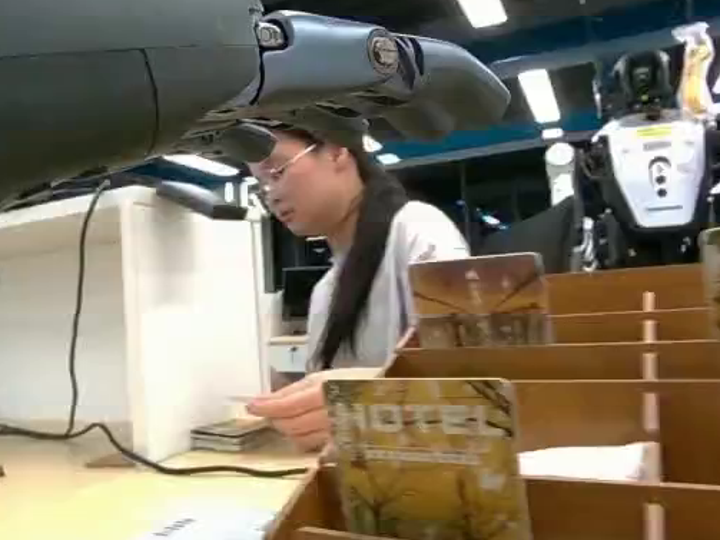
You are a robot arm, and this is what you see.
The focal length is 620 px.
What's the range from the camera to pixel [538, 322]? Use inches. Its depth is about 9.5 inches.
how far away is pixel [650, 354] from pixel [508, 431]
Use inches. About 3.4 inches.
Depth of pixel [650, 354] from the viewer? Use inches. Maybe 8.2 inches.
